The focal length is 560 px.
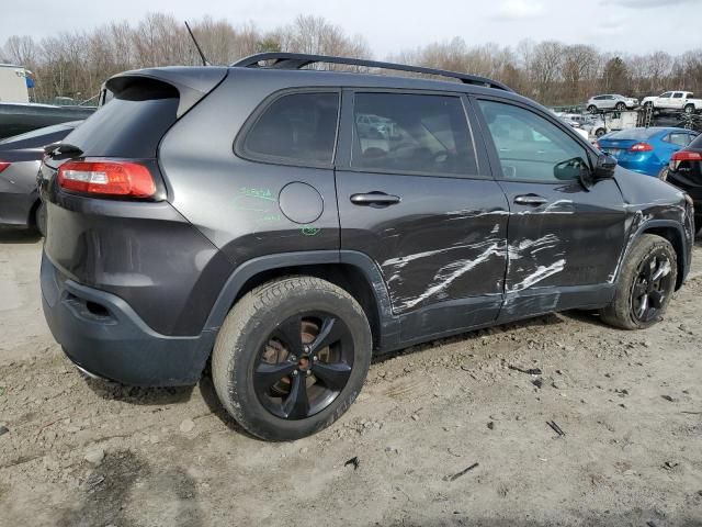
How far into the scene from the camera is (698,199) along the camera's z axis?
7160 millimetres

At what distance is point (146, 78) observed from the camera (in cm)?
264

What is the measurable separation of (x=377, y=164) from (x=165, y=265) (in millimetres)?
1185

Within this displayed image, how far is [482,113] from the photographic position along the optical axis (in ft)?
11.1

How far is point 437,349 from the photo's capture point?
3928 mm

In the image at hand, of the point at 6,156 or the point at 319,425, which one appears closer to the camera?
the point at 319,425

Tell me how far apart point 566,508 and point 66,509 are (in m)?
2.08

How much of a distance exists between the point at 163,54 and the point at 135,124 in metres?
51.7

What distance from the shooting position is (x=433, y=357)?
3.81m

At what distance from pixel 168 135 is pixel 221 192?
335 millimetres

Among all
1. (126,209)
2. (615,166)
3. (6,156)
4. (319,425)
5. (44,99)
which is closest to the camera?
(126,209)

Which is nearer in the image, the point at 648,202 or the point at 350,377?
the point at 350,377

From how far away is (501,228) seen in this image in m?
3.28

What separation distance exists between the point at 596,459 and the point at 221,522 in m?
1.79

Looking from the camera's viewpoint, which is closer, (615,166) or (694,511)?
(694,511)

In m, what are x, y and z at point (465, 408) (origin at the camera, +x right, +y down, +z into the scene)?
(0.65, 0.82, 3.17)

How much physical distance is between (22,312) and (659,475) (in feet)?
14.4

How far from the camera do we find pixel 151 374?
2.47 meters

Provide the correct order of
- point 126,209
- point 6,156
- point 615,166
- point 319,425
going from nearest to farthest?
1. point 126,209
2. point 319,425
3. point 615,166
4. point 6,156

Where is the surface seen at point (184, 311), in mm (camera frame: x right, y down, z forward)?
(-707, 203, 2393)

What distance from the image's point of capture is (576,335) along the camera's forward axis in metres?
4.29

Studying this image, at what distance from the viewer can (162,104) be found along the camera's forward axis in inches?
99.0

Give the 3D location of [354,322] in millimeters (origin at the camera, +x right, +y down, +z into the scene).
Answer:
(19, 293, 2812)
